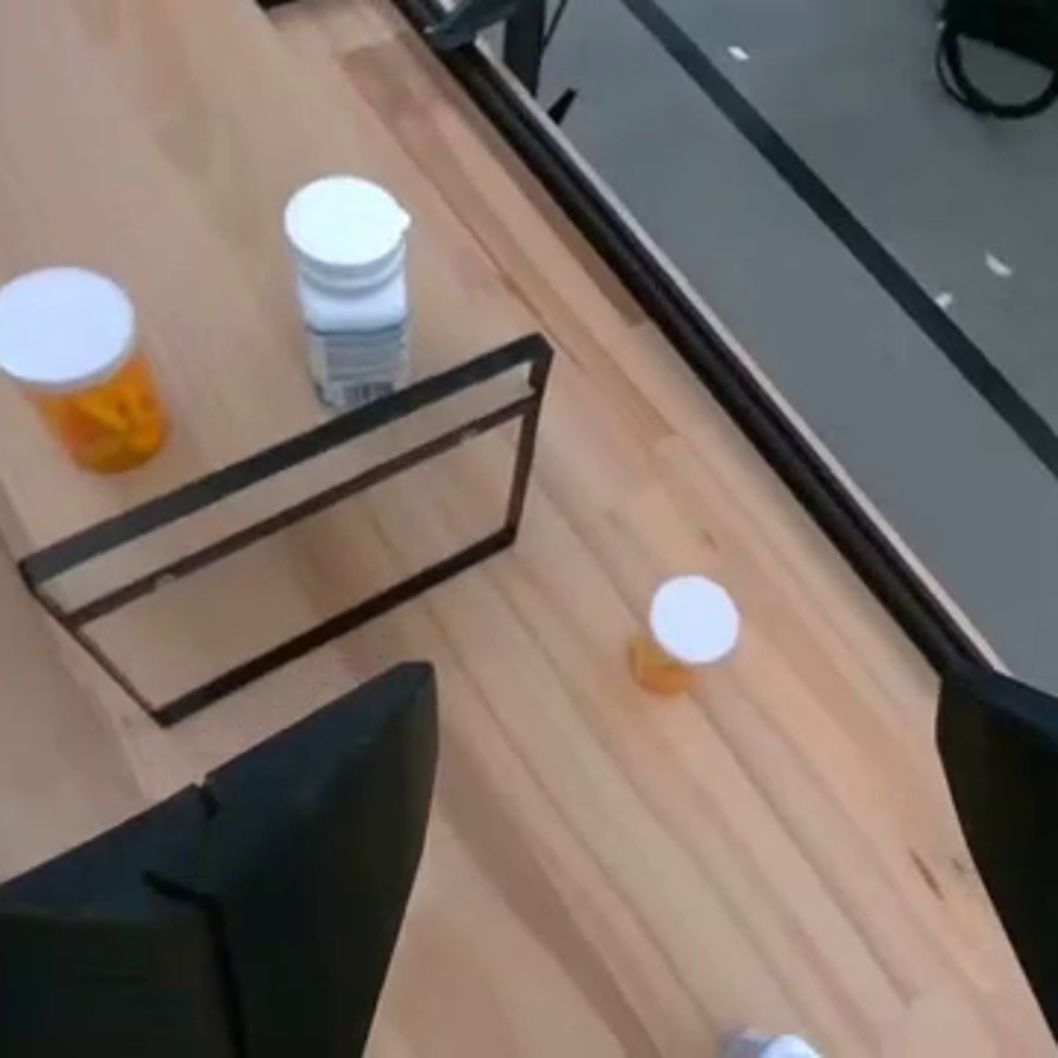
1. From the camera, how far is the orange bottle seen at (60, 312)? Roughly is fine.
306 mm
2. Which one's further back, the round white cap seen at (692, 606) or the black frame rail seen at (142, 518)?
The round white cap
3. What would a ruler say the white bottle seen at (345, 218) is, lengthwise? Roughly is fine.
78 mm
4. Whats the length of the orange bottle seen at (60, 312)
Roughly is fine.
73 mm
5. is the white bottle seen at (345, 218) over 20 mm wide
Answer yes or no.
Yes
